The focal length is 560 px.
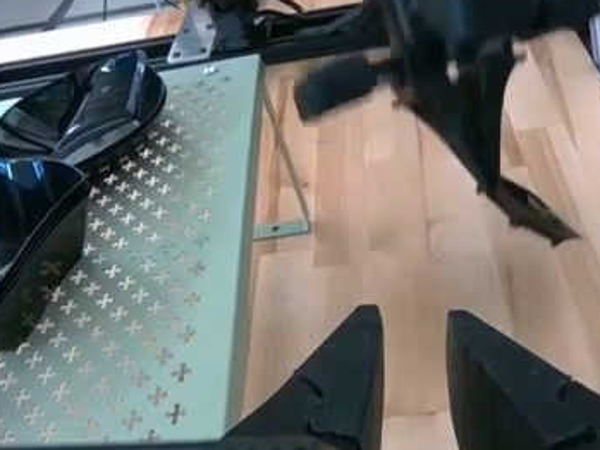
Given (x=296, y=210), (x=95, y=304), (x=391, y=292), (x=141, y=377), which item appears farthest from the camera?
(x=296, y=210)

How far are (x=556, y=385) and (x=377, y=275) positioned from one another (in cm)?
33.3

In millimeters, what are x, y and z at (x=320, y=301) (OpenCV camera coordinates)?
(16, 55, 399)

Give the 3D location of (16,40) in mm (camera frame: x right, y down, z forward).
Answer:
(-389, -255, 822)

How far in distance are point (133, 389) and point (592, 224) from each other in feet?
1.088

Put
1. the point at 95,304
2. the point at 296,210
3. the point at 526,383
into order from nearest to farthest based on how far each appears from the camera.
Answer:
the point at 526,383 < the point at 95,304 < the point at 296,210

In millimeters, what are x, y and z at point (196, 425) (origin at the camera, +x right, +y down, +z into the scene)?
(-34, 67, 190)

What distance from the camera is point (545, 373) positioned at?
7.3 centimetres

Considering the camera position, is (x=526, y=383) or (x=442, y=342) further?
(x=442, y=342)

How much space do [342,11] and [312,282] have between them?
1.211ft

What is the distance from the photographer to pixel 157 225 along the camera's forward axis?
0.263 metres

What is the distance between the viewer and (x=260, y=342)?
0.388m

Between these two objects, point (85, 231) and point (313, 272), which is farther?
point (313, 272)

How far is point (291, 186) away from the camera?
0.487 m

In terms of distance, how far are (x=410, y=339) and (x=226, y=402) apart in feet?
0.639

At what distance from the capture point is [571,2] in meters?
0.298

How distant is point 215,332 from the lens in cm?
21.4

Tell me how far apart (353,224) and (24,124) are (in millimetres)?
234

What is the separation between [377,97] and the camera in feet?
1.799

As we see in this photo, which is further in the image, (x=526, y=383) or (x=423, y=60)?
(x=423, y=60)

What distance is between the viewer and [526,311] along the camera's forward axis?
0.351m

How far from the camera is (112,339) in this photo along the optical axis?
0.740 feet

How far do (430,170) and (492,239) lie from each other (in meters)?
0.091
